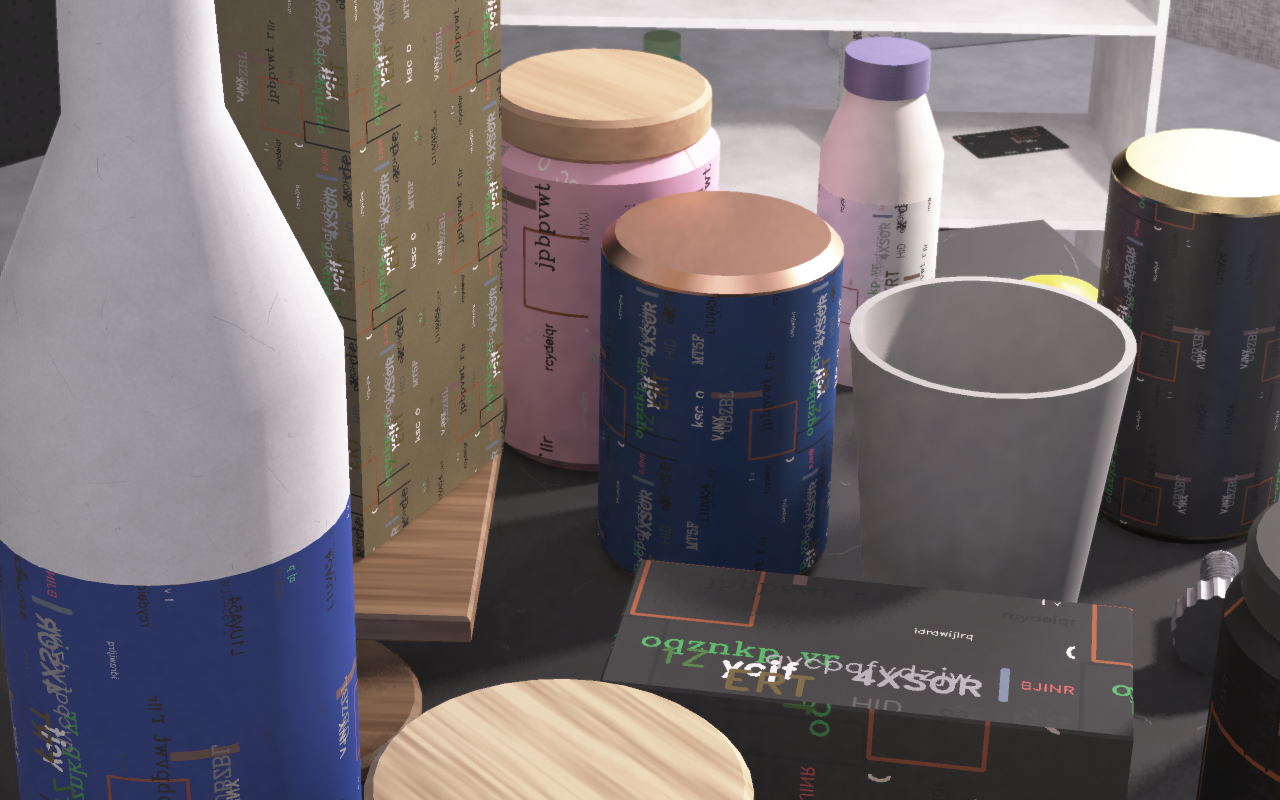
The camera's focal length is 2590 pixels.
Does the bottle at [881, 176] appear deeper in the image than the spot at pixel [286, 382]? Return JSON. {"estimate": true}
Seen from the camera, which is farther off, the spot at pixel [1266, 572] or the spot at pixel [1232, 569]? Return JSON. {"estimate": "spot at pixel [1232, 569]"}
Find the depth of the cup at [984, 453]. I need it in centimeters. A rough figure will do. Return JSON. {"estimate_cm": 70}
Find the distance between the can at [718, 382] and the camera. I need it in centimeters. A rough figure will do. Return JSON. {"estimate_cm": 77}
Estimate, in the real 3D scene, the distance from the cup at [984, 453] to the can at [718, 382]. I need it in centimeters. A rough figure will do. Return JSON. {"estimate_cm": 10}
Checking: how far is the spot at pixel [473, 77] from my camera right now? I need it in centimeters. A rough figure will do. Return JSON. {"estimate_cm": 67}
